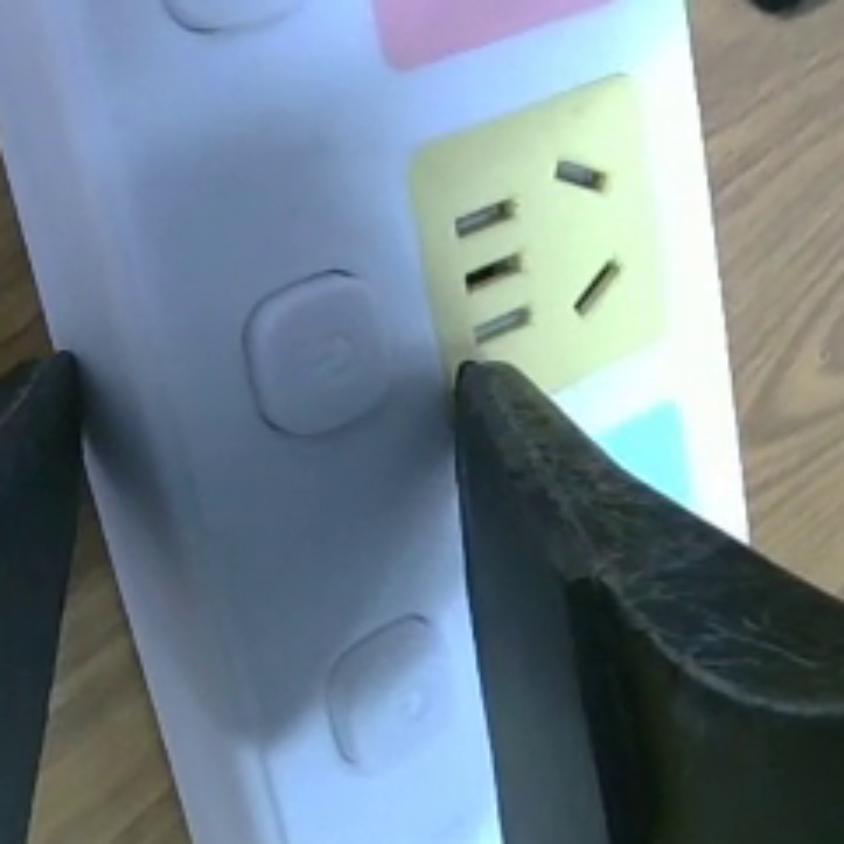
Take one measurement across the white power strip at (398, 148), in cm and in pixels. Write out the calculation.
Physical span ≈ 7.6 cm
Edge pixels: (28, 250), (686, 69)
Span in the image = sqrt((686 - 28)^2 + (250 - 69)^2) = 682 px
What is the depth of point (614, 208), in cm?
15.5
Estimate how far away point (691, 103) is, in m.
0.158
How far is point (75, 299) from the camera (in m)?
0.137
